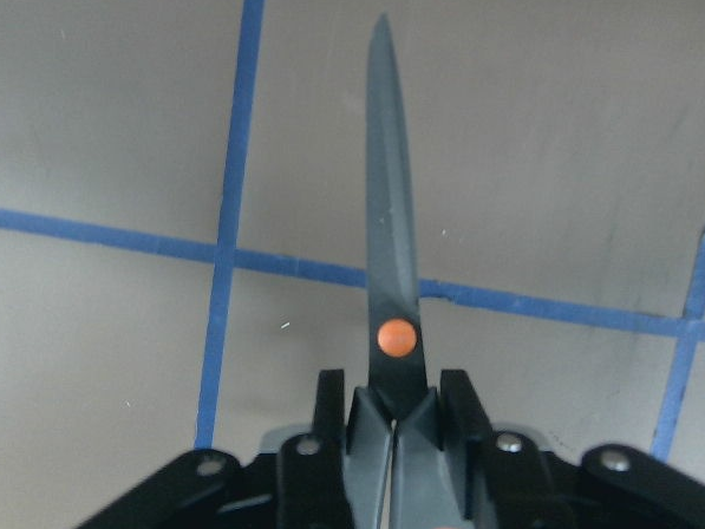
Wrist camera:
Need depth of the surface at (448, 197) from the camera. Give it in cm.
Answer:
27.3 cm
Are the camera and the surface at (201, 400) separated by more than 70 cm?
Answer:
no
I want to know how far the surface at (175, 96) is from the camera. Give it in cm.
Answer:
27.0 cm
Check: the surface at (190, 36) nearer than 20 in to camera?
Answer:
yes
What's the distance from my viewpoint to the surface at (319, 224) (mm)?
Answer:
277 mm
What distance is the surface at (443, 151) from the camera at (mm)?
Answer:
270 mm
